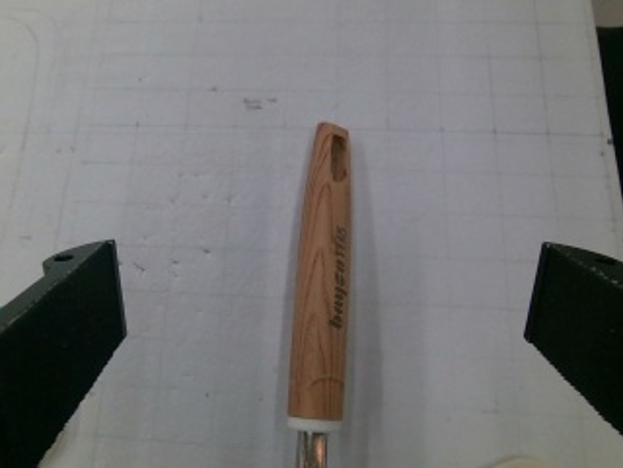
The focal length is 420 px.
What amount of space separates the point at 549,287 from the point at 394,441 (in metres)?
0.102

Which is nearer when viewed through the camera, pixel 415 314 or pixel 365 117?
pixel 415 314

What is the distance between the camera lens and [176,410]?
0.168m

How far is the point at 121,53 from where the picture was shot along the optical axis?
207mm

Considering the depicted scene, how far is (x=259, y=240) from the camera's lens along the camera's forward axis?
185mm

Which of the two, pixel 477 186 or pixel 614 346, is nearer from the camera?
pixel 614 346

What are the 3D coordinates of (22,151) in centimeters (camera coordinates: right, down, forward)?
(-14.0, -4.0, 19.4)

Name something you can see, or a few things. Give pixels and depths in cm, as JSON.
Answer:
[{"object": "handle", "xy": [322, 283], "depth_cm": 15.7}]

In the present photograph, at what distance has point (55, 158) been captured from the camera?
0.633 ft

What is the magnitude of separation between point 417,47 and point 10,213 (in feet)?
0.683

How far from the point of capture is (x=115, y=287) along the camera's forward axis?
91 millimetres

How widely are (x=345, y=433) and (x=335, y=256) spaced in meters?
0.070

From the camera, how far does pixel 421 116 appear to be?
0.199 m

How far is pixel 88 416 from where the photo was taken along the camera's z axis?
0.545 feet

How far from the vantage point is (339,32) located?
21.0 cm

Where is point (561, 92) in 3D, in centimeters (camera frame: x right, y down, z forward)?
(11.5, -6.5, 20.2)

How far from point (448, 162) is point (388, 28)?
75mm
